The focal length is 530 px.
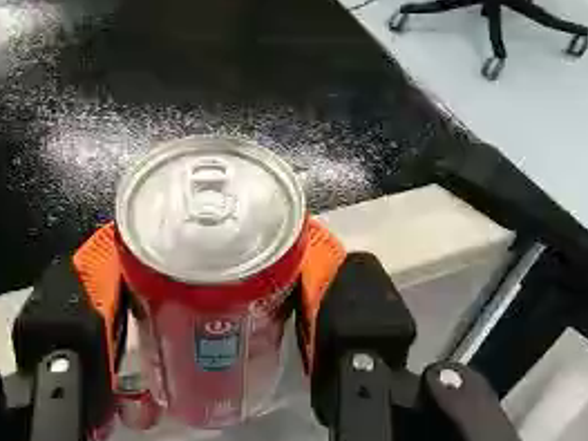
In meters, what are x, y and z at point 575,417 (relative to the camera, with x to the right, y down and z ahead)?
(0.150, 0.104, 0.337)

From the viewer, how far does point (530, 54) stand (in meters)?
1.995

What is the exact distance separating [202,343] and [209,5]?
41.0 centimetres

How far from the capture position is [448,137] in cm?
39.6

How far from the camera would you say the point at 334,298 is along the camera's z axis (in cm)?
15.1

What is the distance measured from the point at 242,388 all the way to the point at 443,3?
2099 mm

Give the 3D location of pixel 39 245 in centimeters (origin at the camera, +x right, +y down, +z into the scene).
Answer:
(-14.8, 1.5, 29.8)

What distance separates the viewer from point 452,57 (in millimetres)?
1941

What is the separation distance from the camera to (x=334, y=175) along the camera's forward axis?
14.22 inches

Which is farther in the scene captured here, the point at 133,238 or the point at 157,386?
the point at 157,386

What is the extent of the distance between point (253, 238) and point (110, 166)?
0.229m

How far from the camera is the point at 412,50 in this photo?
1.947 metres

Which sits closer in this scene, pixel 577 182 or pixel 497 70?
pixel 577 182

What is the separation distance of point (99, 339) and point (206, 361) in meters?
0.041

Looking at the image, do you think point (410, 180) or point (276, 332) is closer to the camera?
point (276, 332)

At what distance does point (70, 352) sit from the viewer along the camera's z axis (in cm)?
12.6

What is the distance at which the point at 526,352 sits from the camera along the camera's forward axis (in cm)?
38.8

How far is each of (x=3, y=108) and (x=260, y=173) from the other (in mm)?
301

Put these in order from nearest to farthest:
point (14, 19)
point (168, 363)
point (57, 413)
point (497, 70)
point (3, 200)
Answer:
point (57, 413) → point (168, 363) → point (3, 200) → point (14, 19) → point (497, 70)

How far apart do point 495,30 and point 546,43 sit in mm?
281

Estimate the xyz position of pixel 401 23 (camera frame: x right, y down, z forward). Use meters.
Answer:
(0.403, -0.745, 2.024)

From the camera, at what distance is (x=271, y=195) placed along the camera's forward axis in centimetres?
15.3

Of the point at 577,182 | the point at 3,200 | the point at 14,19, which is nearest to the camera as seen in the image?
the point at 3,200
